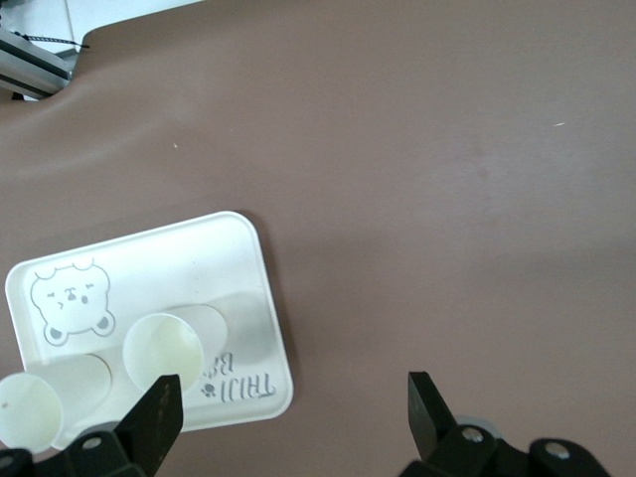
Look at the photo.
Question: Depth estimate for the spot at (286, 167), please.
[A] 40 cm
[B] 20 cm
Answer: A

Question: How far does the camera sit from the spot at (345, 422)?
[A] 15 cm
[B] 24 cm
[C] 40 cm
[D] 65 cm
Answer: C

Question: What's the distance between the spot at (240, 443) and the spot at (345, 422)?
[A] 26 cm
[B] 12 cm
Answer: B

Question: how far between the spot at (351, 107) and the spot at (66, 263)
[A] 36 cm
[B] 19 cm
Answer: A

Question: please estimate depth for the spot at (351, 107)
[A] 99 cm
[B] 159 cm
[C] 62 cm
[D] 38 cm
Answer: D

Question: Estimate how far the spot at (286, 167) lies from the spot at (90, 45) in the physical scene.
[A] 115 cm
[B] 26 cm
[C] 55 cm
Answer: B

